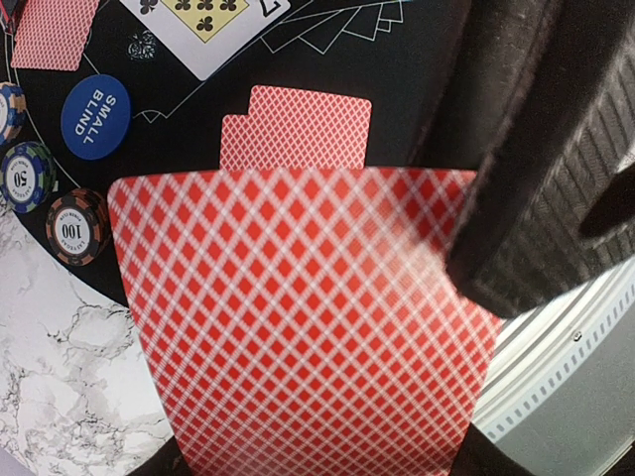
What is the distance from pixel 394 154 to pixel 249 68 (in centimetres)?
9.0

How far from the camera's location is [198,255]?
0.05m

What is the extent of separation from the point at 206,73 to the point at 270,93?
36mm

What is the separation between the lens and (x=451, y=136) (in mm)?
42

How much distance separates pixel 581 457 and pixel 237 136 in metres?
0.58

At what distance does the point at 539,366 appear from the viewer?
0.24 meters

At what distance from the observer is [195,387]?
54 mm

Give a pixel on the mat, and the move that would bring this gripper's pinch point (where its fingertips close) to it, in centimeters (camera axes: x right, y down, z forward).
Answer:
[417,79], offset (5.0, -14.4, 7.1)

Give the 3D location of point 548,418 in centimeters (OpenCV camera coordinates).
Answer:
(23.8, 18.5, 26.7)

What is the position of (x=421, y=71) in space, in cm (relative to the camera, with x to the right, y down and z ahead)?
(5.4, -9.5, 16.3)

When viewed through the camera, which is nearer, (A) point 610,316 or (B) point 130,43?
(B) point 130,43

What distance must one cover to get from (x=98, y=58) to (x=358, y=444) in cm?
21.4

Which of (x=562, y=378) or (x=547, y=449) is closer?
(x=562, y=378)

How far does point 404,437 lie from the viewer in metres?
0.06

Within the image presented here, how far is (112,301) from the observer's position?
182mm

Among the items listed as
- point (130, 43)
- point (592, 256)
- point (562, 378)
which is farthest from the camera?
point (562, 378)

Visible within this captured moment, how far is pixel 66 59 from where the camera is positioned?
0.14m

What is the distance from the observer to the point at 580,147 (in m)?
0.02
